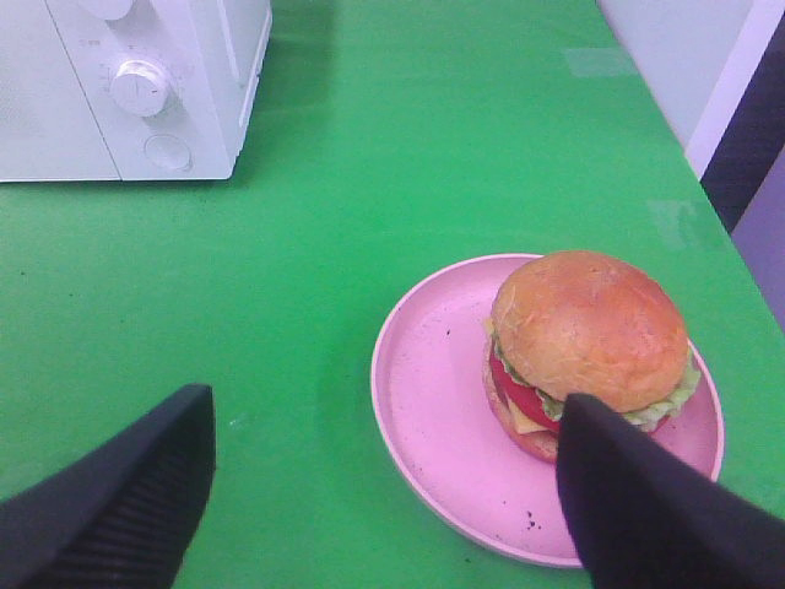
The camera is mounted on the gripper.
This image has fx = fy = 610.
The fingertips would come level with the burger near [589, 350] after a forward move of 15.8 centimeters.
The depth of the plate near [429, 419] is 38.7 centimeters.
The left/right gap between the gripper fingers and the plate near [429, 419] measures 2.8 centimeters to the right.
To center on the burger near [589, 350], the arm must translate right.
